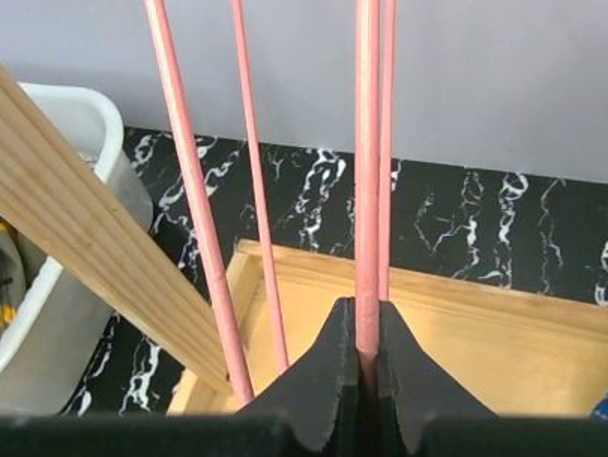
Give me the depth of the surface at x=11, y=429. The camera is separated from the surface at x=11, y=429 by 36 mm.
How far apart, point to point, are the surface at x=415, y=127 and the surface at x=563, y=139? The surface at x=415, y=127 and the surface at x=563, y=139 sit about 153 mm from each other.
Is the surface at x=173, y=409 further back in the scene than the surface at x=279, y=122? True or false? False.
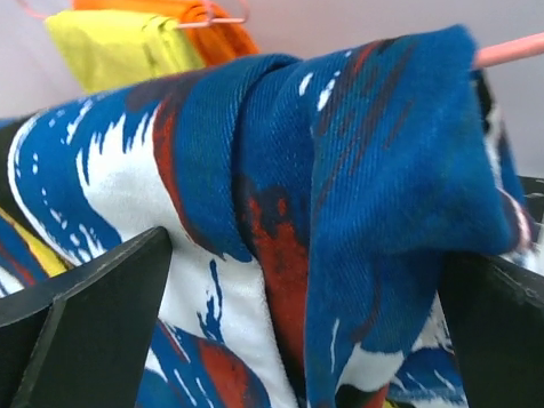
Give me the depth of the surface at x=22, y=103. The camera is separated from the surface at x=22, y=103 by 712 mm.
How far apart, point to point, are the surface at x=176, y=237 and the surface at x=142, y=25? The surface at x=176, y=237 and the surface at x=142, y=25 sit about 321 mm from each other.
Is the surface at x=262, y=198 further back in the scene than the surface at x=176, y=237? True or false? False.
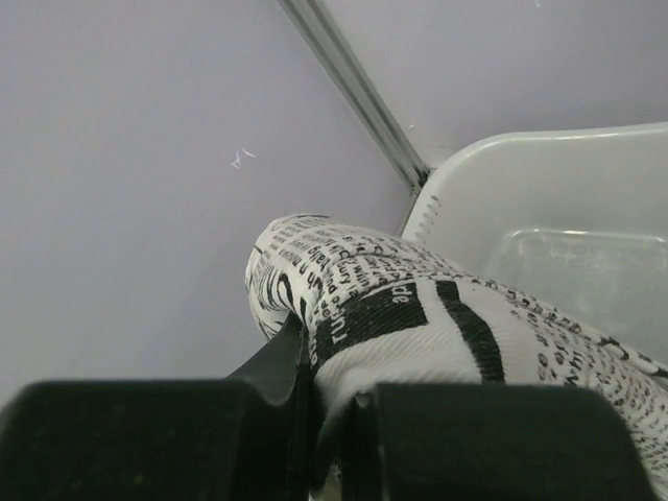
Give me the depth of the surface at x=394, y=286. The camera is separated from the surface at x=394, y=286 by 98 mm.
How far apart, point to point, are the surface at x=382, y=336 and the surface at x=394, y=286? The surface at x=382, y=336 and the surface at x=394, y=286 sit about 18 mm from each other.
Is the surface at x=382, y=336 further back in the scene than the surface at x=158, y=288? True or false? False.
